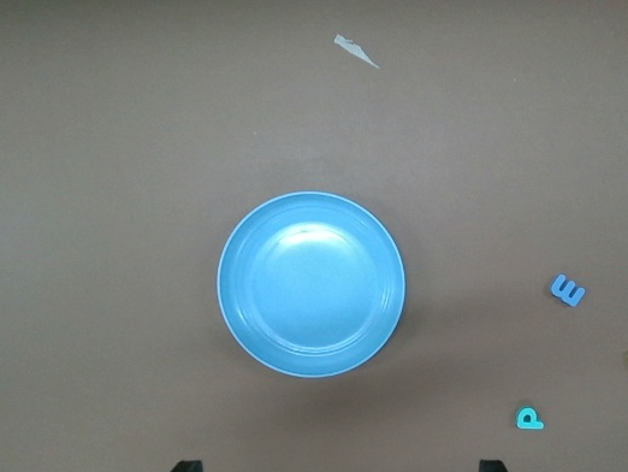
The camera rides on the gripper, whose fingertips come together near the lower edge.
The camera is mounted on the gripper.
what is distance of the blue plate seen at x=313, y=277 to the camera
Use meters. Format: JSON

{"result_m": 0.507}

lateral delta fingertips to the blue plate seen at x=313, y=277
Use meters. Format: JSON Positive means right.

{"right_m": -0.054}

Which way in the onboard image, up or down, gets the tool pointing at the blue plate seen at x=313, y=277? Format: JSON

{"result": "up"}

